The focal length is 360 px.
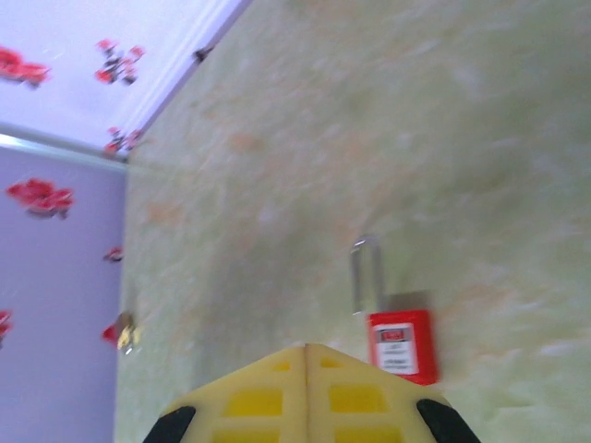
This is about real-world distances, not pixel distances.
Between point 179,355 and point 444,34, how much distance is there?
1.569 ft

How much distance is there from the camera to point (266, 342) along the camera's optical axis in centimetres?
35.9

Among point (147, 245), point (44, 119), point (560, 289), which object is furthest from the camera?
point (44, 119)

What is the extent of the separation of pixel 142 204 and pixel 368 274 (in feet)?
1.788

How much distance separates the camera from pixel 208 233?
1.573ft

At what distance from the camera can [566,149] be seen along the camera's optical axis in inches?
7.64

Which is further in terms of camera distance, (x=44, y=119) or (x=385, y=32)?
(x=44, y=119)

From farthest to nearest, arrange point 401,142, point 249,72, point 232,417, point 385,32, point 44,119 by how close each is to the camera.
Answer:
point 44,119 → point 249,72 → point 385,32 → point 401,142 → point 232,417

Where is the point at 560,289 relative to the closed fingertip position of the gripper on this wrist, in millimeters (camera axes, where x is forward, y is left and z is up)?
(95, -136, 1)

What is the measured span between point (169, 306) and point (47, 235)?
404mm

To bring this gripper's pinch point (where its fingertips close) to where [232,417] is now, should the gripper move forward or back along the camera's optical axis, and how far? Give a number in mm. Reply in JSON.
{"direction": "back", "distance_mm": 31}

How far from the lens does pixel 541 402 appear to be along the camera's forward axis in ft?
0.612

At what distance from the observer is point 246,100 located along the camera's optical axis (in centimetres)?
45.5

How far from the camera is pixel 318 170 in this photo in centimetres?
33.9

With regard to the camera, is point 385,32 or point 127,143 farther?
point 127,143

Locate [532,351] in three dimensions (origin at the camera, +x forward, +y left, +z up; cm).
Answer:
(19.3, -12.7, -7.0)

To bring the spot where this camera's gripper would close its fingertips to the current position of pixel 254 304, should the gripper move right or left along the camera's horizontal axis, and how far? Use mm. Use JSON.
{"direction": "left", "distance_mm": 48}

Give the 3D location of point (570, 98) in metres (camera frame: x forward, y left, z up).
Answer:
(0.196, -0.150, 0.068)

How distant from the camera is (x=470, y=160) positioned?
0.232m

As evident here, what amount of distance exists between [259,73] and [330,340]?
0.322 m

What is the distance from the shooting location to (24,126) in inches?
29.25

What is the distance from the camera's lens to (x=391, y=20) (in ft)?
0.976

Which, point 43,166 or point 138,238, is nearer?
point 138,238

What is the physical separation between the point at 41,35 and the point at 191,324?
0.496 m

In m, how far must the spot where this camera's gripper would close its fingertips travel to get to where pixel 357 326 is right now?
0.198

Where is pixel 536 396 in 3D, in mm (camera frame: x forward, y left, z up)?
(188, -127, -92)

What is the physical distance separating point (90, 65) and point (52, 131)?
0.245 meters
